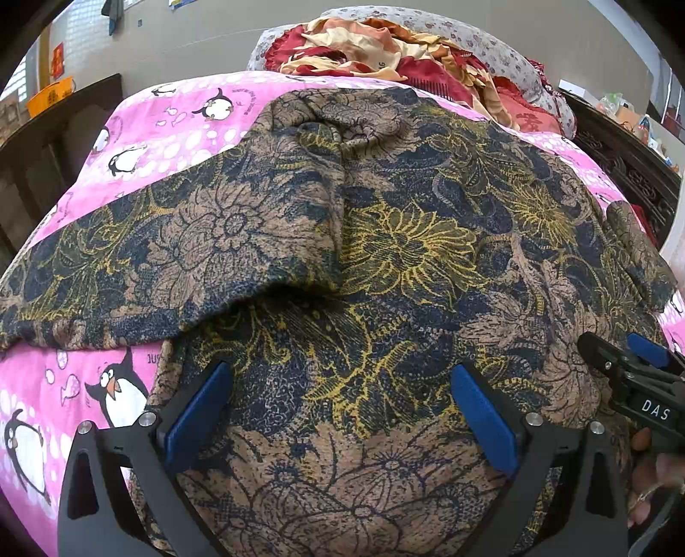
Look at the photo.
From this vantage point, how far off is the pink penguin bedsheet at (171,128)?
a. 197 millimeters b. 297 millimeters
Answer:
a. 197 millimeters
Answer this for the image: the spot at pixel (348,261) closer to the camera than the spot at pixel (326,356)?
a. No b. Yes
Answer:
a. No
Which one is less deep in the scene, the spot at pixel (470,203) or the spot at pixel (241,274)?
a. the spot at pixel (241,274) b. the spot at pixel (470,203)
Answer:
a. the spot at pixel (241,274)
What distance separates the spot at pixel (500,324) from the camera?
a. 239 millimeters b. 168 millimeters c. 118 millimeters d. 341 millimeters
Answer:
c. 118 millimeters
